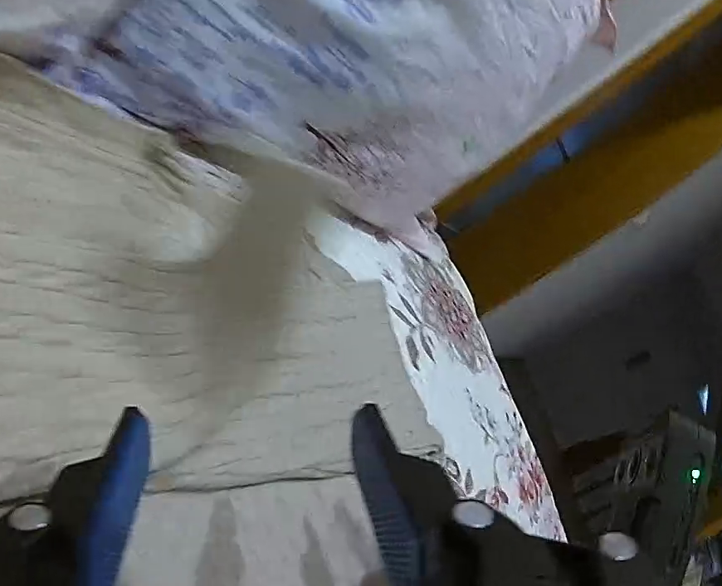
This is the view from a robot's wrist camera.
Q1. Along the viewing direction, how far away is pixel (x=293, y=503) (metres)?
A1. 0.220 meters

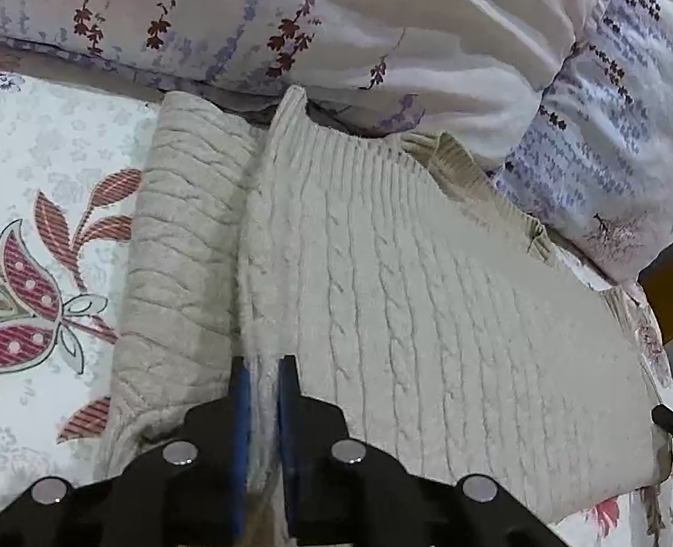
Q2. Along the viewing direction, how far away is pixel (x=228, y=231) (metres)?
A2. 0.162 meters

